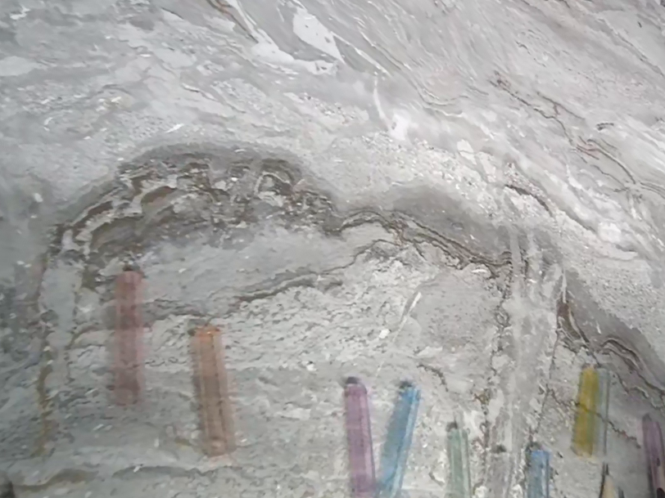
Q: Quick one: point (200, 235) or point (214, 487), which is farther out from the camera? Reply in plain English.
A: From the camera's viewpoint, the farther of point (214, 487) and point (200, 235) is point (200, 235).
Q: Less than 10 centimeters from the camera: is that where point (134, 302) is? Write 1 for yes and 0 for no.
A: 0
Q: Please identify which of point (540, 24) and point (214, 461) is nearest the camera. Reply in plain English.
A: When point (540, 24) and point (214, 461) are compared by distance to the camera, the closer is point (214, 461).
Q: If I'm looking through this camera, how far away is point (239, 195)? Reply in plain English.
A: Along the camera's viewing axis, point (239, 195) is 26.8 centimeters out.
Q: How far is point (27, 413) from where the picture was taken? Reply in plain English.
A: Seen from the camera, point (27, 413) lies at a depth of 21.4 centimeters.
